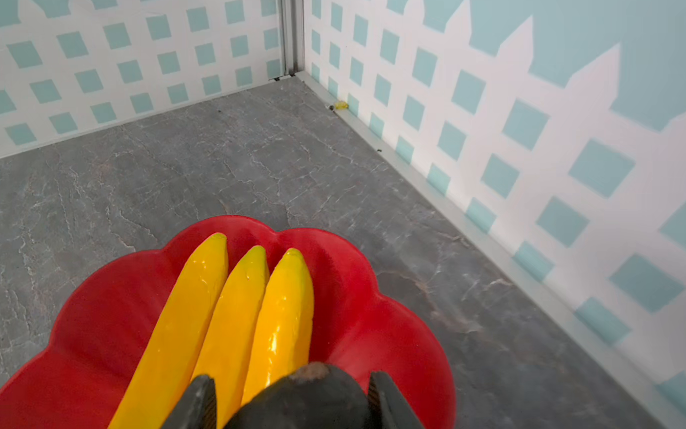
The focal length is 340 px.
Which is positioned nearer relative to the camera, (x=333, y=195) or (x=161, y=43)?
(x=333, y=195)

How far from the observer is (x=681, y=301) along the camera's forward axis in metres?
0.251

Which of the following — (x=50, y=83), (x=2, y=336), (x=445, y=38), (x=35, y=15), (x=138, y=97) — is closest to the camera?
(x=2, y=336)

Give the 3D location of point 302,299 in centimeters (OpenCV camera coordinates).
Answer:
(-2.7, 4.9, 20.9)

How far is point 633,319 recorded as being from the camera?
0.278 meters

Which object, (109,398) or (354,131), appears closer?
(109,398)

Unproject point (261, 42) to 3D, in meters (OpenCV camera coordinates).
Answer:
(-0.143, -0.279, 0.562)

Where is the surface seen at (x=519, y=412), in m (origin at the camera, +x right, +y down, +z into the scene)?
(0.109, 0.117, 0.235)

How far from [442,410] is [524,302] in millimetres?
140

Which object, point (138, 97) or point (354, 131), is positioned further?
point (138, 97)

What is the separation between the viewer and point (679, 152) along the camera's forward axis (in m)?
0.227

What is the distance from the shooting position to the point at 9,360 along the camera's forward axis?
22.2 cm

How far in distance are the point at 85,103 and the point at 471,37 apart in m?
0.532

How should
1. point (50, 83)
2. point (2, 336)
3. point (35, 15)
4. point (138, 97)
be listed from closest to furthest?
1. point (2, 336)
2. point (35, 15)
3. point (50, 83)
4. point (138, 97)

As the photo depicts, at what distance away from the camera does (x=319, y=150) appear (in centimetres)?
40.9

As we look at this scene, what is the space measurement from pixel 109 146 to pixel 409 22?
1.285 feet

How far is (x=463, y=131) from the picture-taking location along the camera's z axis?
35.0 centimetres

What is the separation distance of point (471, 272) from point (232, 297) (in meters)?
0.200

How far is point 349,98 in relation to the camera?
506 millimetres

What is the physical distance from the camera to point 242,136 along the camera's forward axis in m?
0.424

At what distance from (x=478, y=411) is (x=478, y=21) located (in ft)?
0.917

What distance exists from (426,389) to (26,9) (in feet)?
1.923

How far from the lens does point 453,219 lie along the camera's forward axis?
1.218 ft
